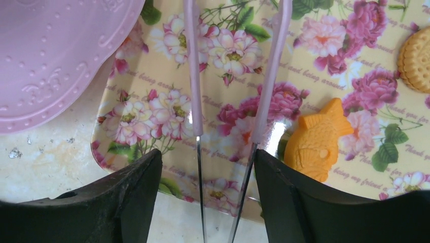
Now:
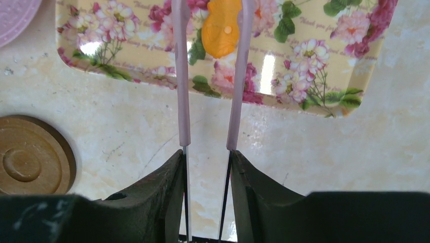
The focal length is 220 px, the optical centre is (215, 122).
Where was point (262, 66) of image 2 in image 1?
hidden
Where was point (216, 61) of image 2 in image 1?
hidden
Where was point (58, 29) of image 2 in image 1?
[99, 118]
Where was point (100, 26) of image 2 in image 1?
[151, 117]
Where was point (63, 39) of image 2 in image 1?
[101, 130]
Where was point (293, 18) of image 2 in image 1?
[397, 145]
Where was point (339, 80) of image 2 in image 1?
out of view
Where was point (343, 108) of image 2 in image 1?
out of view
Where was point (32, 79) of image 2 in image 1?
[43, 168]
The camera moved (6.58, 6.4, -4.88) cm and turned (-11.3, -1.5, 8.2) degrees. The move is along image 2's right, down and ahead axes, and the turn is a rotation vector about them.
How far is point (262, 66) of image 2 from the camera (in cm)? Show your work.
Same point in image 1: hidden, so can't triangulate
Estimated depth ≈ 21.8 cm
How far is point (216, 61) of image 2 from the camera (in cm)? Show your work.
Same point in image 1: hidden, so can't triangulate
Estimated depth ≈ 21.6 cm
